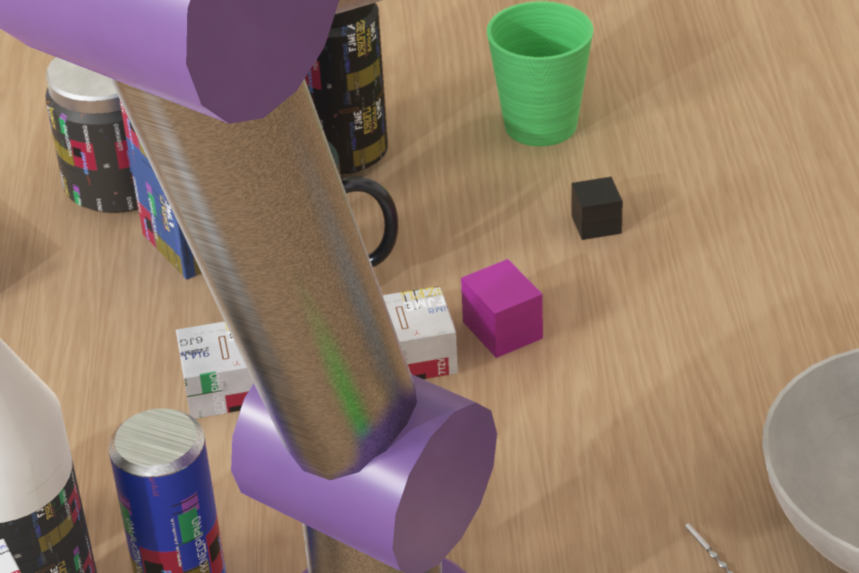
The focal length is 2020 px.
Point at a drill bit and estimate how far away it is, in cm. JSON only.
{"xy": [706, 546], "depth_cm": 120.5}
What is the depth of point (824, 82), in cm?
157.7
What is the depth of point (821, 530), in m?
1.128
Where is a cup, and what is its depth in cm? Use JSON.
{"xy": [540, 82], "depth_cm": 148.0}
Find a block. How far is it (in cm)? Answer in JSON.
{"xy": [596, 208], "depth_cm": 142.3}
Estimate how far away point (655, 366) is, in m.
1.334
